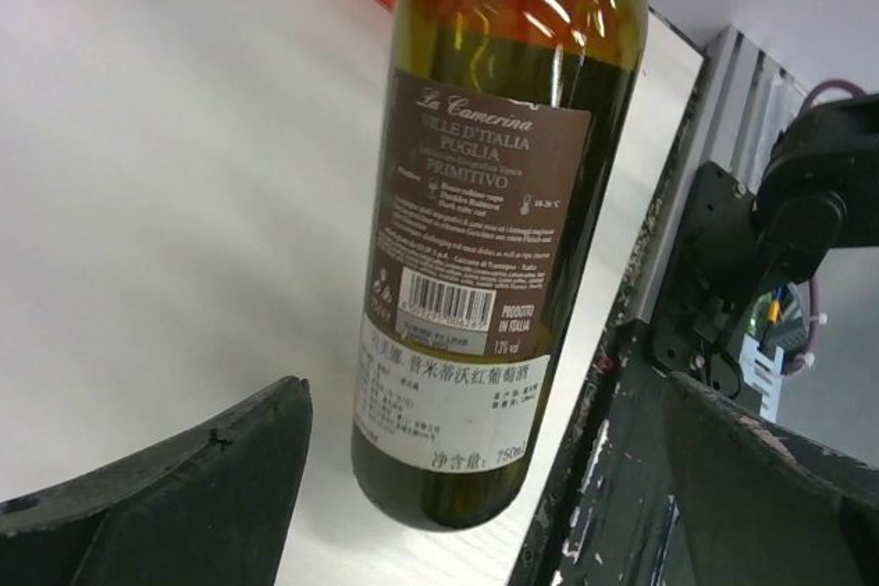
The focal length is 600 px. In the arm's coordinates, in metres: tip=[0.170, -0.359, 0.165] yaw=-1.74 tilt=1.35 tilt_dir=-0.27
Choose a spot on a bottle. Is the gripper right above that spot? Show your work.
Bottle: pixel (518, 48)
Spot straight below the gripper: (408, 442)
Gap right in the image ≈ -0.007 m, ignoring height (the point only appears right of the landing spot because of the viewpoint)
Gap up in the image ≈ 0.077 m
Image right, in the arm's axes = (cos(yaw), sin(yaw)) = (cos(-1.74), sin(-1.74)) = (-0.168, -0.986)
Image up, in the arm's axes = (-sin(yaw), cos(yaw)) = (0.986, -0.168)
Move = gap right × image right + gap up × image up = -0.007 × (-0.168, -0.986) + 0.077 × (0.986, -0.168) = (0.077, -0.006) m
Goal = tip + move = (0.170, -0.359) + (0.077, -0.006) = (0.247, -0.365) m
Length of the move = √(0.077² + (-0.006)²) = 0.077 m
Lined up (within 0.02 m)? 0.077 ≥ 0.02, so no
